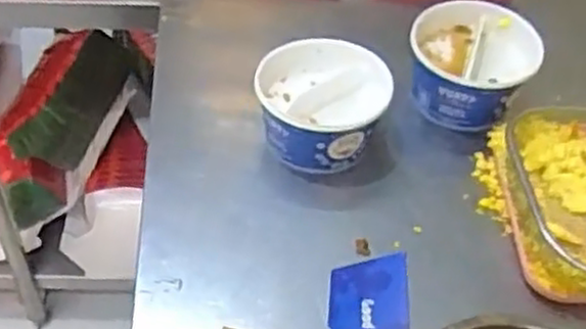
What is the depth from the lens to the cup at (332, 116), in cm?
72.5
